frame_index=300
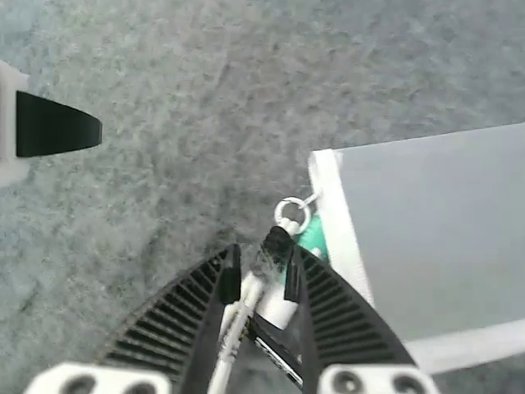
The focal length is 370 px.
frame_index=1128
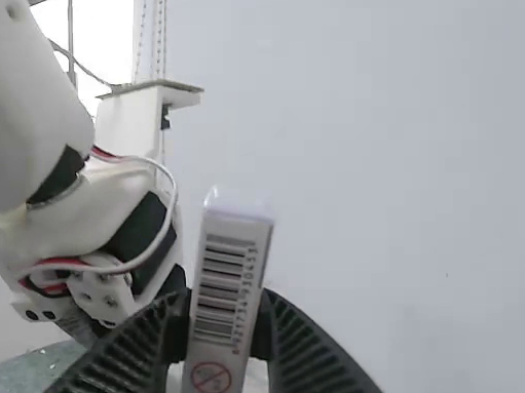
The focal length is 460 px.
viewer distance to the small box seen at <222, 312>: 112 mm.
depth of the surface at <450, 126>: 380 mm.
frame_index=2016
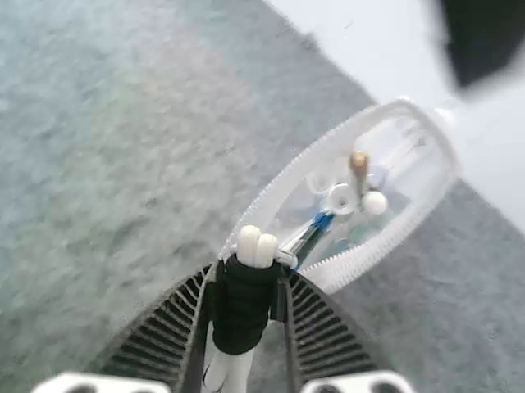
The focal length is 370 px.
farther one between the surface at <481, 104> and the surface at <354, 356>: The surface at <481, 104>.
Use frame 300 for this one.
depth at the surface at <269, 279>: 223 mm.
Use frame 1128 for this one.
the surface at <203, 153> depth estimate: 547 mm.
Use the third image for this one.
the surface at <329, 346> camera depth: 86 mm.
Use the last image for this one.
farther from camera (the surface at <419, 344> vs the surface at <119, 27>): The surface at <119, 27>.
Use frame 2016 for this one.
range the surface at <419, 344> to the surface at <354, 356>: 202 mm.
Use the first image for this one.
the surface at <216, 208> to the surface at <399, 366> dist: 180 mm.
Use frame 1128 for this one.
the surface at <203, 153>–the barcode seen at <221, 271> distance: 448 mm.
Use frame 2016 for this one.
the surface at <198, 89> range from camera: 347 mm.
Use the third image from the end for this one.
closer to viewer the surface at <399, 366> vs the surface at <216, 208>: The surface at <399, 366>.
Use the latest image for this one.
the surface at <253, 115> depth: 348 mm.
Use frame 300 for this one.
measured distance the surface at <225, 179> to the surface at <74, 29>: 183 mm.
